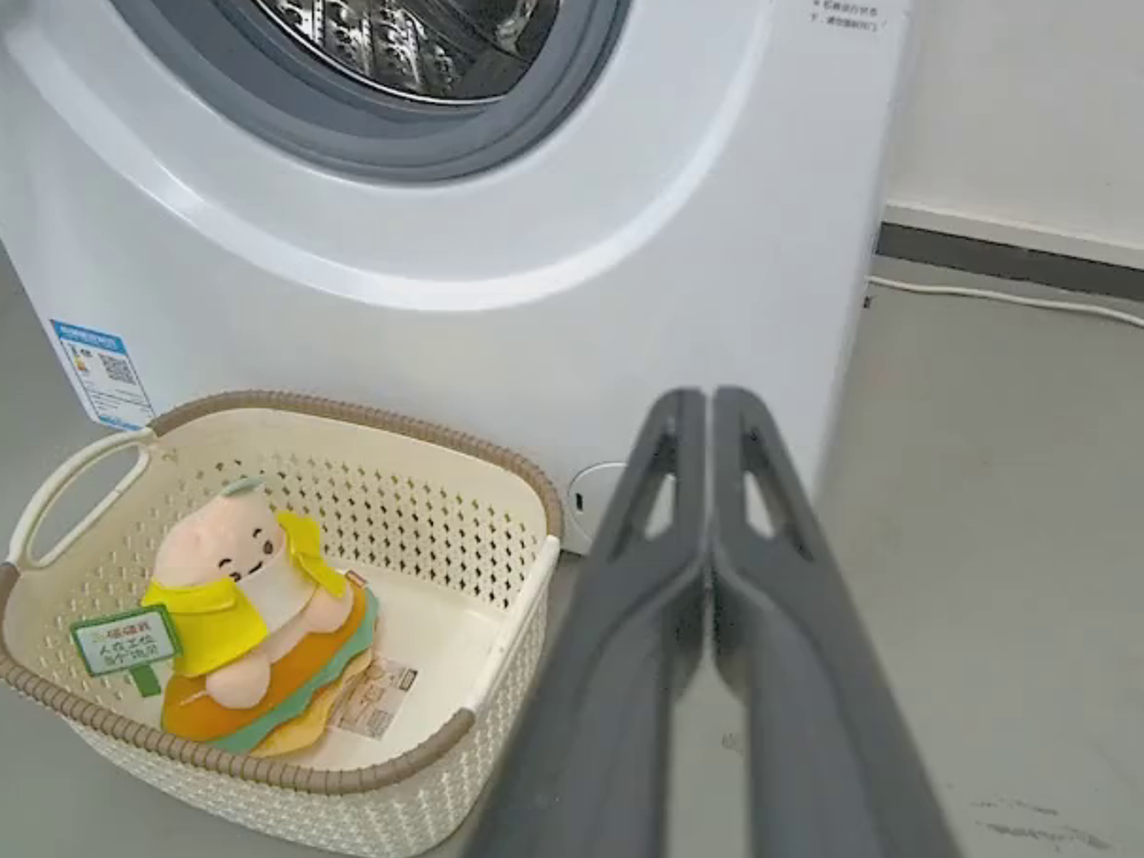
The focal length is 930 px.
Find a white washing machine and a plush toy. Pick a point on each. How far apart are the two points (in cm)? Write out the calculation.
White washing machine: pixel (433, 65), depth ≈ 53.8 cm
Plush toy: pixel (275, 618), depth ≈ 55.4 cm
Difference in the image plane ≈ 34.0 cm
Depth difference = 55.4 − 53.8 = 1.6 cm
Distance = √(difference in the image plane² + depth difference²) = √(34.0² + 1.6²) = 34.0 cm
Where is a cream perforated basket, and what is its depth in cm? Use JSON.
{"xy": [433, 505], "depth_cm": 65.1}
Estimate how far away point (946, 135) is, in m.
0.980
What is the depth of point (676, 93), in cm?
46.5
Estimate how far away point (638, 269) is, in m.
0.513
